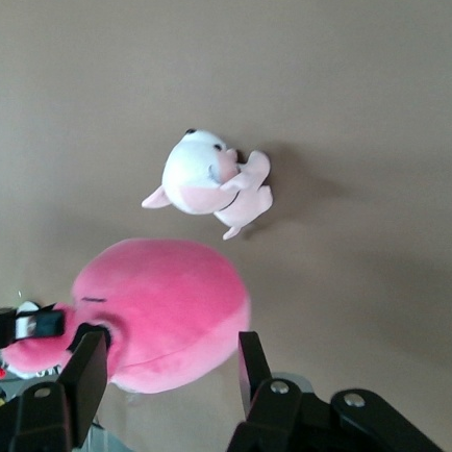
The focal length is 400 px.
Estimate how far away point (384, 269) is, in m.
0.552
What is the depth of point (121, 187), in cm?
83.5
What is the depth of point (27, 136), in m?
1.009
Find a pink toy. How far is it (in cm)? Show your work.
Location: (170, 307)
Edges: (117, 385), (141, 239)
Span in the image = √((141 − 117)² + (385 − 239)²) = 148 px
Real span ≈ 9.5 cm
Distance from the camera = focal length × real span / span in the image = 400 × 9.5 / 148 = 25.7 cm
